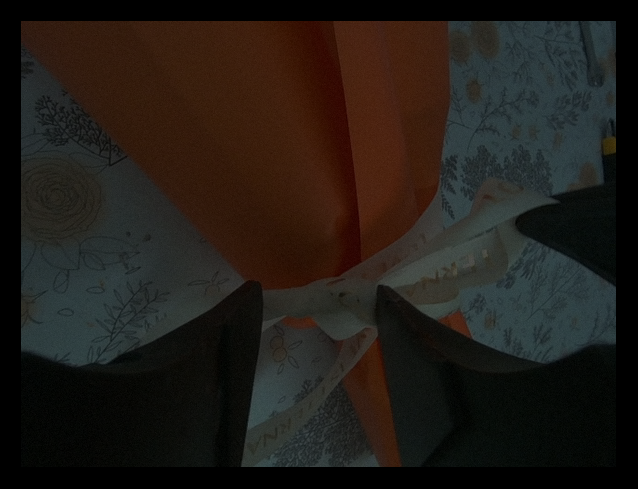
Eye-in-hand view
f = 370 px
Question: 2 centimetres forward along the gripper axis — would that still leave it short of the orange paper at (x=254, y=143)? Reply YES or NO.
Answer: YES

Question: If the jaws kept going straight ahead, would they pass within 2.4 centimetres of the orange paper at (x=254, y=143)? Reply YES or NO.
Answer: NO

